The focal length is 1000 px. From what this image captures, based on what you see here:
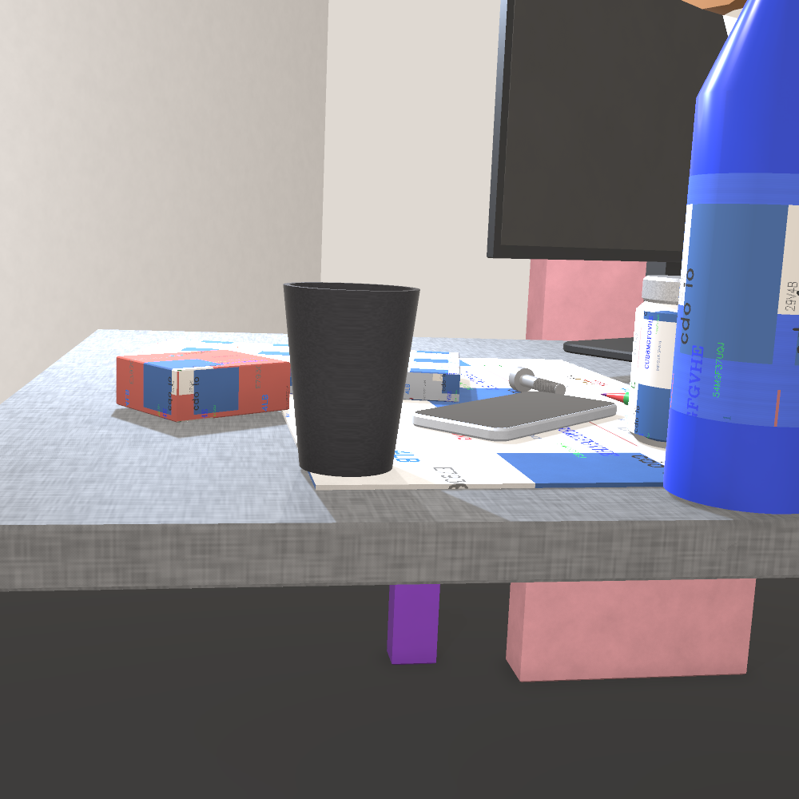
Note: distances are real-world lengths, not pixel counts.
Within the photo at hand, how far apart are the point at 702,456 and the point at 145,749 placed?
1519 millimetres

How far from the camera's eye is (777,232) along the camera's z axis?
434 millimetres

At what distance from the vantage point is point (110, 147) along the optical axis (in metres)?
3.810

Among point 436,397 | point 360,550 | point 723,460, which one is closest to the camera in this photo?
point 360,550

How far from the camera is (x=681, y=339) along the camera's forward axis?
47.3 centimetres

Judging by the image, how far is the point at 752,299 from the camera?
441 mm

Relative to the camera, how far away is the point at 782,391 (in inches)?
17.47

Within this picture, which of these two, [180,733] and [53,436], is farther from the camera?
[180,733]

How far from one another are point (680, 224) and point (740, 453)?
0.671 meters

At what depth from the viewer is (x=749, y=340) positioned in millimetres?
444

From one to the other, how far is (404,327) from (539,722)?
5.174ft

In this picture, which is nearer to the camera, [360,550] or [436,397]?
[360,550]

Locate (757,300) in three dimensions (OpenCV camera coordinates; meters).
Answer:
(0.157, -0.043, 0.440)

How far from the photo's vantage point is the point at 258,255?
4.971 m

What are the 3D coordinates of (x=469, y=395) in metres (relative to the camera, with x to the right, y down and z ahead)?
(0.052, -0.003, 0.752)

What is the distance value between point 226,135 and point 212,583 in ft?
14.501

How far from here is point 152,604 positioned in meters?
2.405

